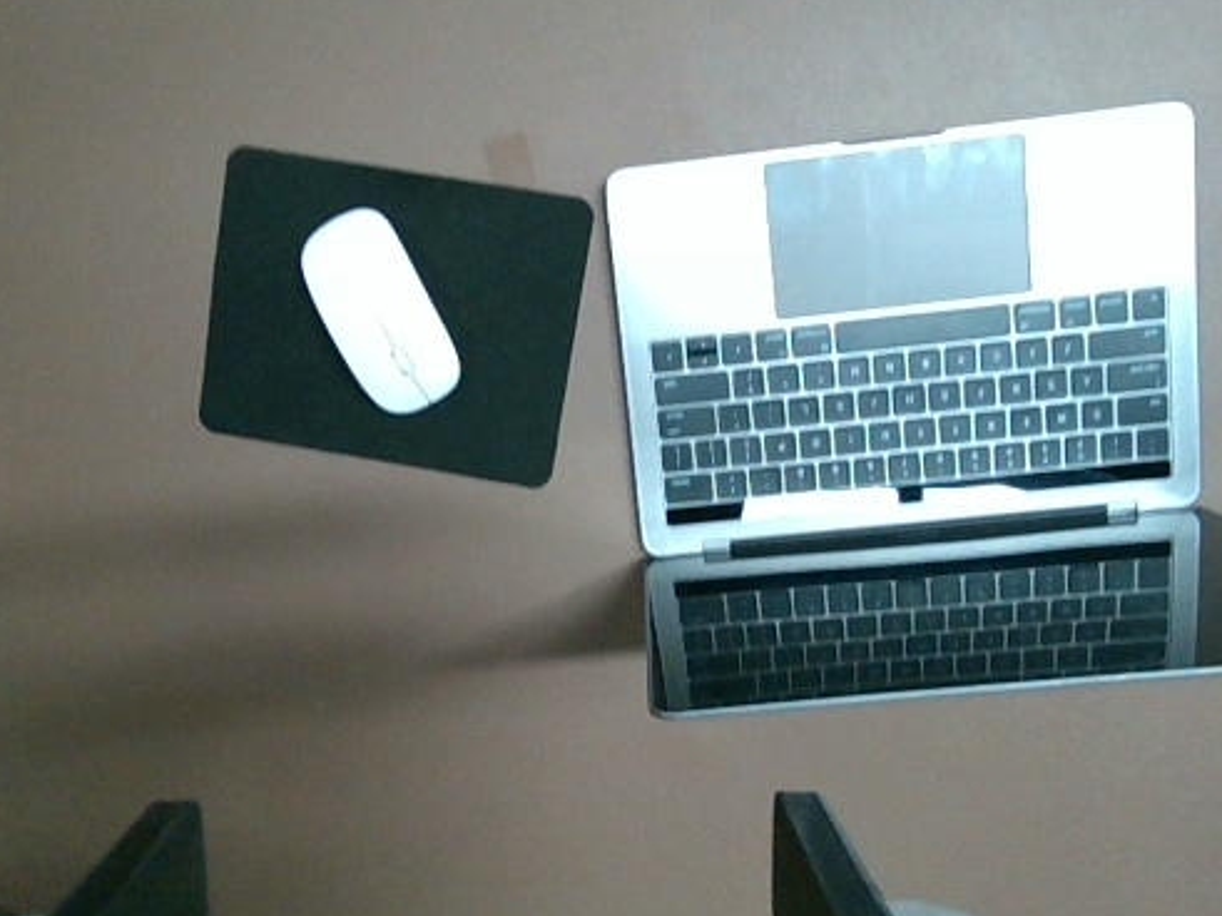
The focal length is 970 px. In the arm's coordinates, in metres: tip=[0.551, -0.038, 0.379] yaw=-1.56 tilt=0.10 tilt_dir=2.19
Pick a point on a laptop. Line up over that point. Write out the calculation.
Laptop: at (922, 337)
Where the gripper would land: (595, 464)
Gap right in the image ≈ 0.175 m
Gap up in the image ≈ 0.069 m
Image right, in the arm's axes = (cos(yaw), sin(yaw)) = (cos(-1.56), sin(-1.56)) = (0.011, -1.000)
Image up, in the arm's axes = (-sin(yaw), cos(yaw)) = (1.000, 0.011)
Move = gap right * image right + gap up * image up = 0.175 * (0.011, -1.000) + 0.069 * (1.000, 0.011) = (0.071, -0.174) m
New position = tip + move = (0.551, -0.038) + (0.071, -0.174) = (0.622, -0.212) m
Length of the move = sqrt(0.071^2 + (-0.174)^2) = 0.188 m
Lined up before the move (within 0.02 m)? 0.188 >= 0.02, so no
